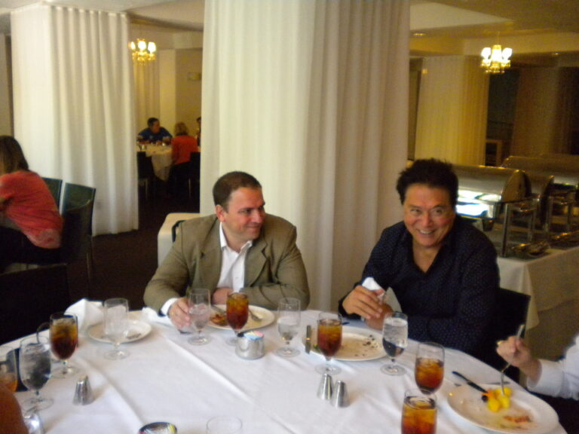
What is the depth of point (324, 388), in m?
1.545
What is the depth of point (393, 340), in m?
1.689
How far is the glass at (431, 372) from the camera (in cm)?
148.5
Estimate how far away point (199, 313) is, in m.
1.872
